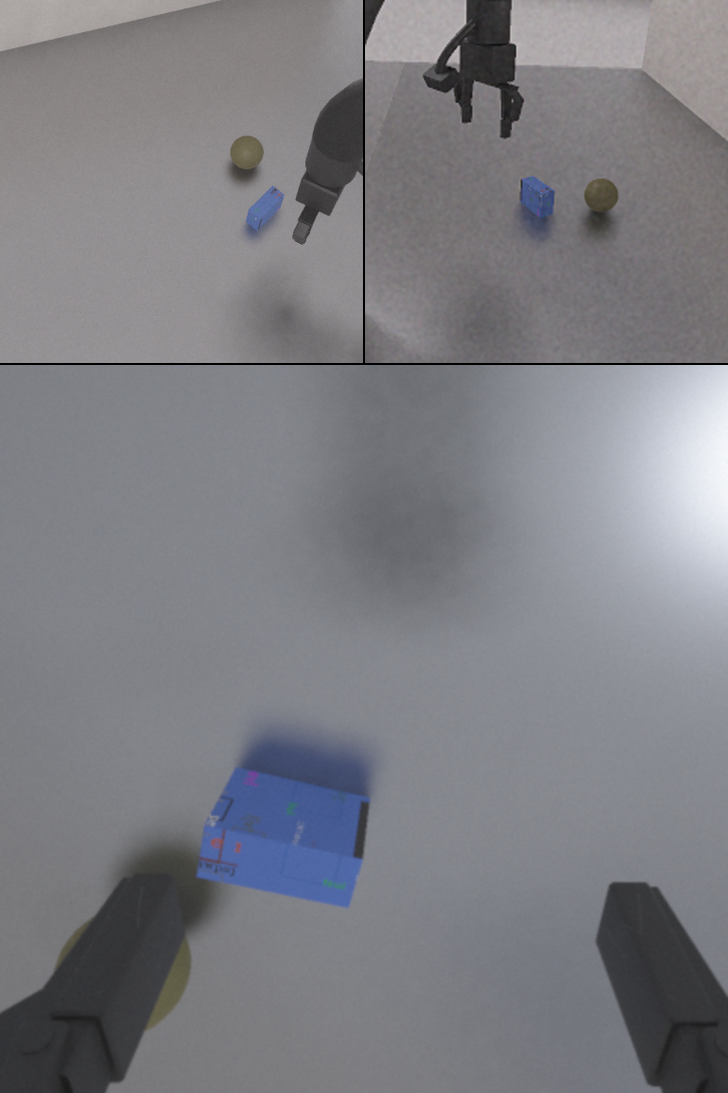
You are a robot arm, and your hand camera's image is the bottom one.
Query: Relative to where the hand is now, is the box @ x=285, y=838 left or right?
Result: left
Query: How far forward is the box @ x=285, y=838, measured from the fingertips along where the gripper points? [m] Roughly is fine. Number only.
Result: 0.12
